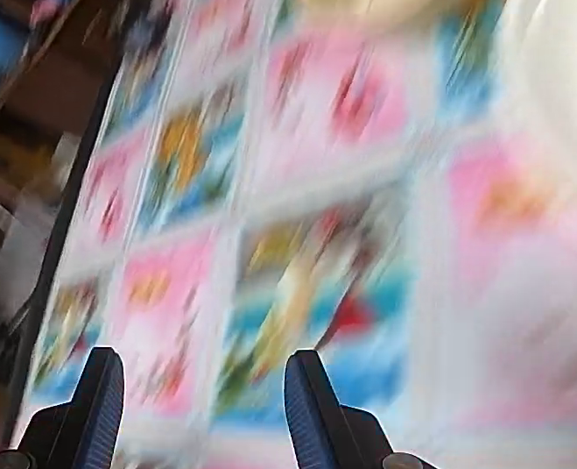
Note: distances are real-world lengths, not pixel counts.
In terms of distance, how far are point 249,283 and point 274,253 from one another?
24 mm

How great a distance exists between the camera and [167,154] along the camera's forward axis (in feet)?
1.505

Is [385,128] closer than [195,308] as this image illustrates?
Yes

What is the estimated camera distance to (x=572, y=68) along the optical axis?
0.180 metres

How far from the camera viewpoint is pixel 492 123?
0.238m

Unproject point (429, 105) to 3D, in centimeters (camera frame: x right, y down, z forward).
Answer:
(7.4, -6.6, 26.9)

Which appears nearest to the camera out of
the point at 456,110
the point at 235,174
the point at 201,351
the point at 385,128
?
the point at 456,110

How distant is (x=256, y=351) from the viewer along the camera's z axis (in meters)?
0.290

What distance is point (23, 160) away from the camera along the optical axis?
213.0cm

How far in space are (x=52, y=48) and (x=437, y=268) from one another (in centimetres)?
150.6

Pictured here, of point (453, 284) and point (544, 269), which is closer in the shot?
point (544, 269)

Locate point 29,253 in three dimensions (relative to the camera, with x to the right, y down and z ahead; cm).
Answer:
(-148.5, 11.2, 286.0)

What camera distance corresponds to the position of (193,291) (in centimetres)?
35.3

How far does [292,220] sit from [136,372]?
0.162 meters

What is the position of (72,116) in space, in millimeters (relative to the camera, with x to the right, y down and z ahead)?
(-730, -410, 1713)

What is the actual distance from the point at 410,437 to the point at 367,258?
0.296 ft

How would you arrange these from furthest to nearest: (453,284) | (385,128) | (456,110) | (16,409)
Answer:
(16,409)
(385,128)
(456,110)
(453,284)

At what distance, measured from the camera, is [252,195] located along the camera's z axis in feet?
1.141

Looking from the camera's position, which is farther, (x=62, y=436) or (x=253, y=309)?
(x=253, y=309)

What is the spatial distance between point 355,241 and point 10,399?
447 millimetres

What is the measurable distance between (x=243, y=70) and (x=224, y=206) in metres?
0.125

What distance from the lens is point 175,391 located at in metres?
0.325

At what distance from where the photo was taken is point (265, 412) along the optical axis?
0.267 metres
